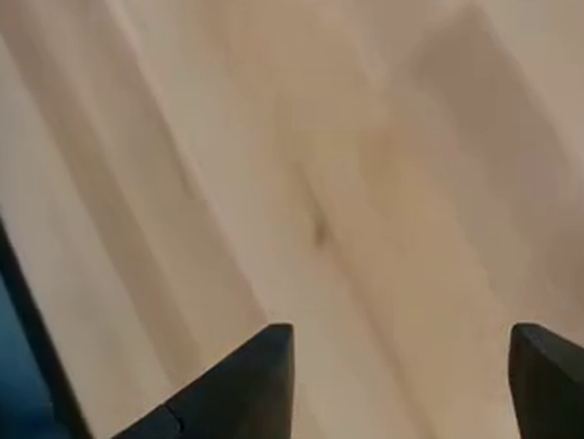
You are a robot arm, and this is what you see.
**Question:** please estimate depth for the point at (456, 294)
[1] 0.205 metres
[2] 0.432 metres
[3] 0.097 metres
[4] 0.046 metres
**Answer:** 1

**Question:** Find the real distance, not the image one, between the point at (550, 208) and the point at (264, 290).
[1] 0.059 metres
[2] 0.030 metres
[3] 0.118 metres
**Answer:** 3

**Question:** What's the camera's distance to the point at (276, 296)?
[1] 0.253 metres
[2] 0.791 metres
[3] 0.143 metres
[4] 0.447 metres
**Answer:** 1

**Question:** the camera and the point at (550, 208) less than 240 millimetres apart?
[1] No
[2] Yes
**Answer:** 2

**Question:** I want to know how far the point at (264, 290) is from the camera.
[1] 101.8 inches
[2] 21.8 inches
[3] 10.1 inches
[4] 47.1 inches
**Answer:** 3

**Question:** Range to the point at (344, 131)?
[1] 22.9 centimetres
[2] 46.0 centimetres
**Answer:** 1

